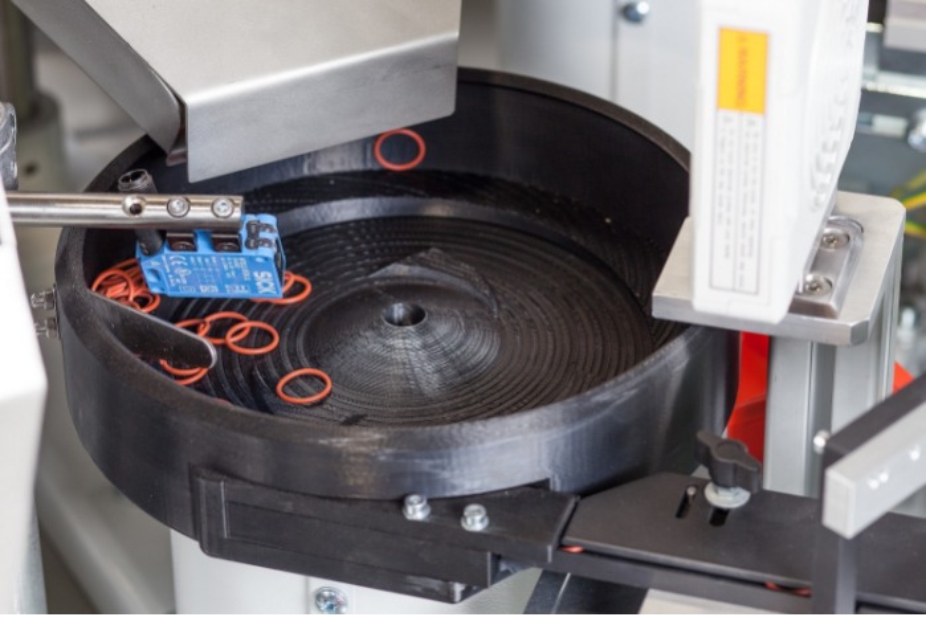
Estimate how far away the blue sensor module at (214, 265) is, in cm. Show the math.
Edges: (135, 256), (284, 256)
Actual size ≈ 5.2 cm
Size in the image = 284 - 135 = 149 px
Focal length ≈ 2240 px
Depth = focal length · actual size / size in the image = 2240 · 5.2 / 149 = 78.2 cm
